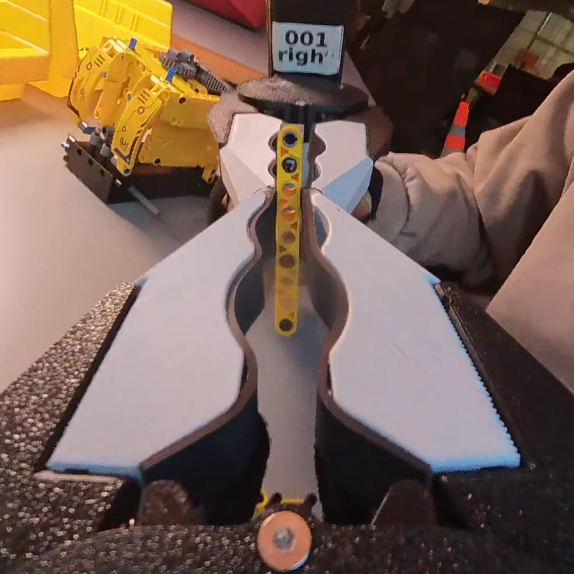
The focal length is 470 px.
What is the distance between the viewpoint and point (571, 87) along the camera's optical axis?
335mm

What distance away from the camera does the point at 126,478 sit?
0.066 meters

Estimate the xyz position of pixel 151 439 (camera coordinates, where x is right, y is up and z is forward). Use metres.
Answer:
(-0.019, -0.021, 0.069)

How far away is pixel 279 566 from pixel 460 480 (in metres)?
0.026

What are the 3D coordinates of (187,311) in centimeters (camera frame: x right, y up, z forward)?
(-1.9, -0.4, 9.1)

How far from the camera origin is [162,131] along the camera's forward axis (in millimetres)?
333

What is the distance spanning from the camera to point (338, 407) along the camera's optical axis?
74mm

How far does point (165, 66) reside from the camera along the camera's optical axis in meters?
0.335

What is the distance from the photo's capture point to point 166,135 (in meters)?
0.337

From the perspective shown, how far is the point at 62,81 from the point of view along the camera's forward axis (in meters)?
0.461

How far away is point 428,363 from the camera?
8.0 cm

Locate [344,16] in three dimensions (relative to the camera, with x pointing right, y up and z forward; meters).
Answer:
(0.031, 0.146, 0.236)

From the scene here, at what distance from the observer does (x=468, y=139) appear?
10.270 feet
